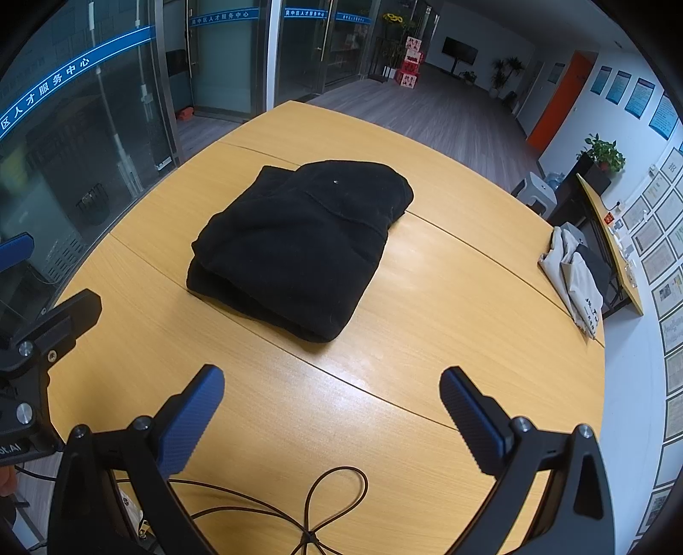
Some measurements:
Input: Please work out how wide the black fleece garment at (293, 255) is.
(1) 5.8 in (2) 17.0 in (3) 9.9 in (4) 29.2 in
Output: 3
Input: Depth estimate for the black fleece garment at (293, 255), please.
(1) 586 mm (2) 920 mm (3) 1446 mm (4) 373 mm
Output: 4
